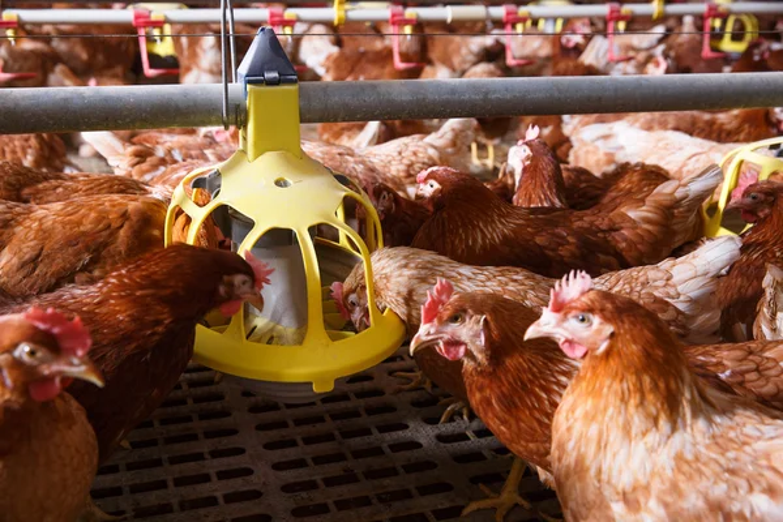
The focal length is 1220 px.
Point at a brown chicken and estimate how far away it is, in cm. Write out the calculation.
Location: (530, 289)
Edge pixels: (338, 304), (714, 285)
Apparent size = sqrt((714 - 338)^2 + (304 - 285)^2) = 376 px
Physical size: about 49.6 cm
Depth = focal length * physical size / apparent size = 1220 * 49.6 / 376 = 160.9 cm
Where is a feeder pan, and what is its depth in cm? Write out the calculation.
Location: (289, 244)
Edge pixels: (260, 30), (307, 401)
Apparent size = sqrt((307 - 260)^2 + (401 - 30)^2) = 374 px
Physical size: about 45.1 cm
Depth = focal length * physical size / apparent size = 1220 * 45.1 / 374 = 147.1 cm
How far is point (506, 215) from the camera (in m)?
1.868
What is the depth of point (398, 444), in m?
1.629
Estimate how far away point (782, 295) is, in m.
1.532
